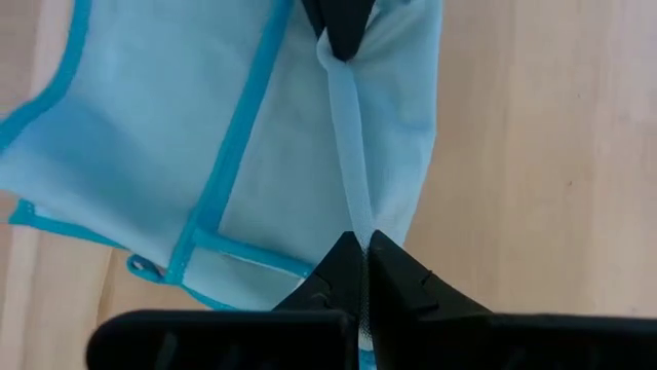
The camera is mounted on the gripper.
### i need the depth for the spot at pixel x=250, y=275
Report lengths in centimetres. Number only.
14.9

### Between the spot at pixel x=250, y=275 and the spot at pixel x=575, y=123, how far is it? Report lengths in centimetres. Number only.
17.8

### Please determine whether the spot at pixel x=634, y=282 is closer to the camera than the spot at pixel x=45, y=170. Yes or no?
No.

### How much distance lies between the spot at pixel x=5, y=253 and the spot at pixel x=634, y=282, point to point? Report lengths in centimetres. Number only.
30.4

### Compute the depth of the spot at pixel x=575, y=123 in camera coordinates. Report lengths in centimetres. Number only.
16.9

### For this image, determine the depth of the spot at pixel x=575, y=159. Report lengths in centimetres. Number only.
16.8

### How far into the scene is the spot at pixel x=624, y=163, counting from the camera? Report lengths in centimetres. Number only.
17.0

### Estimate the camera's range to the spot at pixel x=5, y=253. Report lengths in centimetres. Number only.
15.0

